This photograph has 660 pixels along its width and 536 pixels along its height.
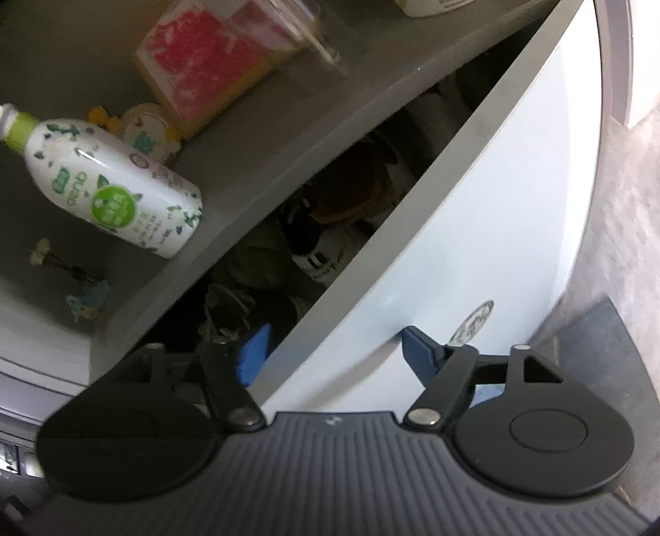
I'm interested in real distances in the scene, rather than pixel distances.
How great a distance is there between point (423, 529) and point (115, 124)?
0.471m

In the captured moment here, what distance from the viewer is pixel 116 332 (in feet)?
0.900

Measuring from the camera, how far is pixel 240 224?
0.197 m

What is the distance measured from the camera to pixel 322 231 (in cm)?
31.0

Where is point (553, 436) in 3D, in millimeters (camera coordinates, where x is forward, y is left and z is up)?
(45, -44, -33)

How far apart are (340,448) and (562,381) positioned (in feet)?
0.203

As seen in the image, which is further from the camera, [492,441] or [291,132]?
[291,132]

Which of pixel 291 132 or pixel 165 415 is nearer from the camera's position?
pixel 165 415

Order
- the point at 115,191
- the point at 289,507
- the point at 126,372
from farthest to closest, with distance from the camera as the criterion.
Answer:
the point at 115,191
the point at 126,372
the point at 289,507

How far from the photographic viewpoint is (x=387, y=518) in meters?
0.035

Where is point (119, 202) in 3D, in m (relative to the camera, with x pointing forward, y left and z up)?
(0.173, 0.155, 0.051)

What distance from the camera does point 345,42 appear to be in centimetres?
18.4

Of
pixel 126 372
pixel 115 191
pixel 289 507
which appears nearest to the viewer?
pixel 289 507

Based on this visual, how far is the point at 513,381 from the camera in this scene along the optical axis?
68mm

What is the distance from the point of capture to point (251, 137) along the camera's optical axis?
8.61 inches

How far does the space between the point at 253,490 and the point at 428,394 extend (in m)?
0.046

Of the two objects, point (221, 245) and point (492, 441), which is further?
point (221, 245)

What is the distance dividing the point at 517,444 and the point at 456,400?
20 mm

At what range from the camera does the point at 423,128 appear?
27.4cm

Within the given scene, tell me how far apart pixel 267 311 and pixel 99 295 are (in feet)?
0.882

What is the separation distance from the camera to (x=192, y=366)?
81 millimetres

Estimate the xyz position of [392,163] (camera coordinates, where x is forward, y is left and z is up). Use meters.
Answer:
(0.297, -0.056, 0.113)
